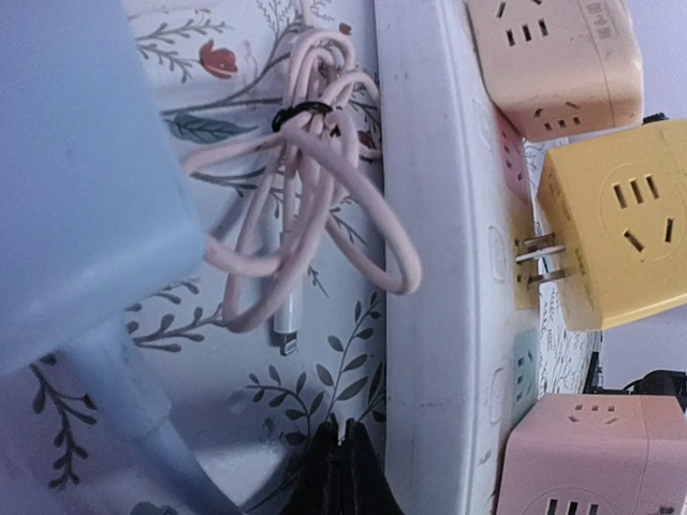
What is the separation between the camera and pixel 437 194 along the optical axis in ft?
0.32

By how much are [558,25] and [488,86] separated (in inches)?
1.44

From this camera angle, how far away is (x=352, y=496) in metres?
0.06

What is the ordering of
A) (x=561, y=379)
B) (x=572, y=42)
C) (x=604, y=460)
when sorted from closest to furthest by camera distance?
(x=604, y=460), (x=572, y=42), (x=561, y=379)

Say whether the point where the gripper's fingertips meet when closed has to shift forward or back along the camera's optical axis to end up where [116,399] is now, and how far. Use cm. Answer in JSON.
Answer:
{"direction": "back", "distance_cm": 3.5}

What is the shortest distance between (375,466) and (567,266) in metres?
0.09

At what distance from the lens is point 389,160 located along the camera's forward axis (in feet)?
0.35

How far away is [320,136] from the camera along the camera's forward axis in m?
0.09

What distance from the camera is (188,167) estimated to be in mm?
76

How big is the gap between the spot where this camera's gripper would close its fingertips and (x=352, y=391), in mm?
16

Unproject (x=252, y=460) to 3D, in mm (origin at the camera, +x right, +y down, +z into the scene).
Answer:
(-22, 52, 80)

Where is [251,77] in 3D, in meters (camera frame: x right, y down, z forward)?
(-0.024, -0.047, 0.089)

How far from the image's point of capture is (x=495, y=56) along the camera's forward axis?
110 millimetres

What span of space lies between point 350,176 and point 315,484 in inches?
2.38

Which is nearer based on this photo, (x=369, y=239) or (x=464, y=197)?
(x=464, y=197)

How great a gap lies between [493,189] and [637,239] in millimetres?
48

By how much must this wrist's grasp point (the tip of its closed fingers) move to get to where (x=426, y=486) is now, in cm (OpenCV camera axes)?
(2.4, 1.4, -0.7)

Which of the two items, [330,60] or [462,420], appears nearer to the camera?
[462,420]

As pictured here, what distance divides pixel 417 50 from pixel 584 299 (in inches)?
3.79

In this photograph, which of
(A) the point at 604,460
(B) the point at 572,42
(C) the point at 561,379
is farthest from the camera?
(C) the point at 561,379

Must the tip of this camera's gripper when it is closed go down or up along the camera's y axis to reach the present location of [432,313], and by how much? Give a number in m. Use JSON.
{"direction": "up", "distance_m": 0.036}

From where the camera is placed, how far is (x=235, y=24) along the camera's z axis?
8.6 cm

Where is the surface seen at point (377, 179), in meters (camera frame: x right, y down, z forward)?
(0.012, -0.024, 0.120)

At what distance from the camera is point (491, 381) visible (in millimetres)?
91

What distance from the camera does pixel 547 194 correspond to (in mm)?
112

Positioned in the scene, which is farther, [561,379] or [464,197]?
[561,379]

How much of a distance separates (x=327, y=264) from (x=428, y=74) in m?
0.07
